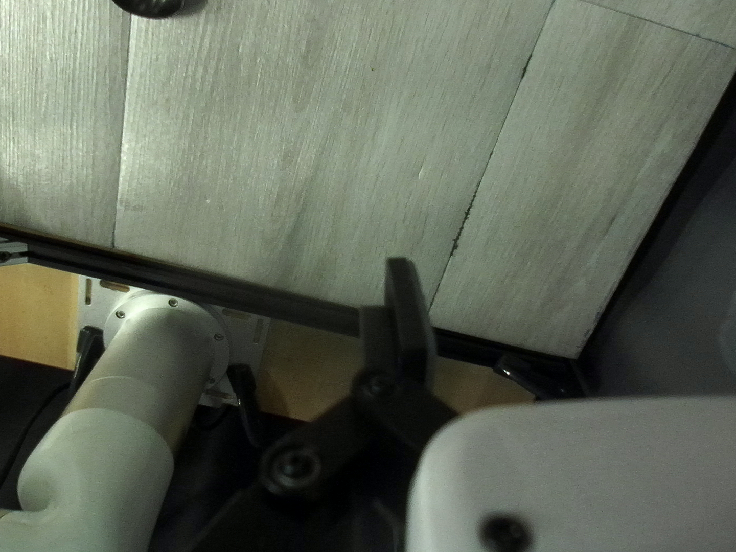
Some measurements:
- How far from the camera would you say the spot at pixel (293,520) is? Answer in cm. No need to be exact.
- about 9 centimeters
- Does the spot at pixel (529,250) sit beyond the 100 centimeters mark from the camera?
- no
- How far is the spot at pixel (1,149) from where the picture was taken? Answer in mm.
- about 461 millimeters
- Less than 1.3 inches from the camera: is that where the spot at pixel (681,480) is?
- no
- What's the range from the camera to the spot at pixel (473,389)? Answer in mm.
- about 589 millimeters
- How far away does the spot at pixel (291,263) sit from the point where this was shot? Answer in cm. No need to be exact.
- about 52 centimeters
